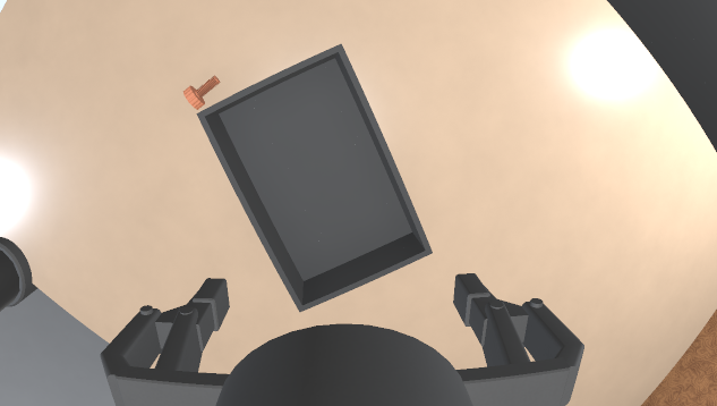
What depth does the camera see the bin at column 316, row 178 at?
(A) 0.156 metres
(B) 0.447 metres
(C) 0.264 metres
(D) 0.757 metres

B

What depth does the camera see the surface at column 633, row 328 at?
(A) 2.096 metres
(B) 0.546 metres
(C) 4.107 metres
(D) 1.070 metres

B

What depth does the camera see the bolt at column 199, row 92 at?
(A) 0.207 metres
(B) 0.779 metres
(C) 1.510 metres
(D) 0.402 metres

D

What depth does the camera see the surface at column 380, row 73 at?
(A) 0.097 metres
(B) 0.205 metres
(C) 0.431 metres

C

